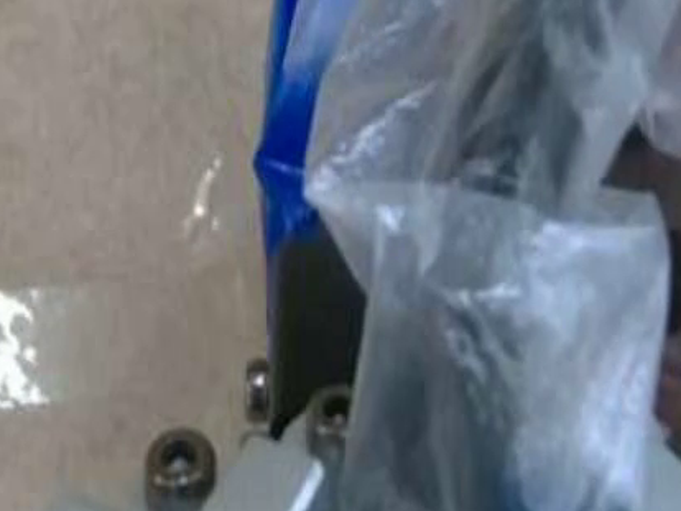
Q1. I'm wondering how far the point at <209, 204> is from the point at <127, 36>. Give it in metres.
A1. 0.074 m

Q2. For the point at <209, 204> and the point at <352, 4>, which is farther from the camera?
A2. the point at <209, 204>

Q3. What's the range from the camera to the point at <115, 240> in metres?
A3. 0.391 m

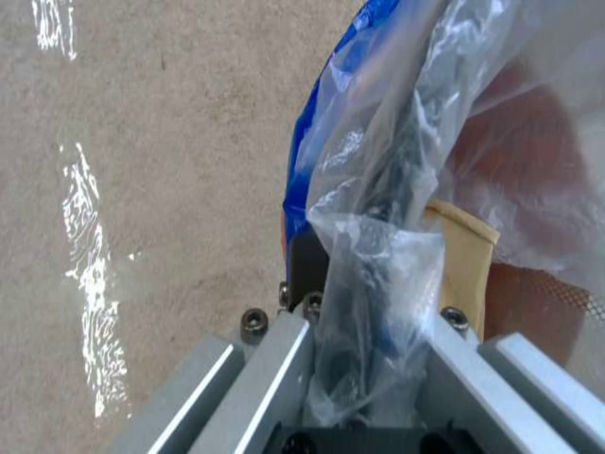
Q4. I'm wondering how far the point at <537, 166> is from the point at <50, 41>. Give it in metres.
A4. 0.514 m

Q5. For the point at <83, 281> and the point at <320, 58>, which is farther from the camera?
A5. the point at <320, 58>

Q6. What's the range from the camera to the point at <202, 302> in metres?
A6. 0.413 m

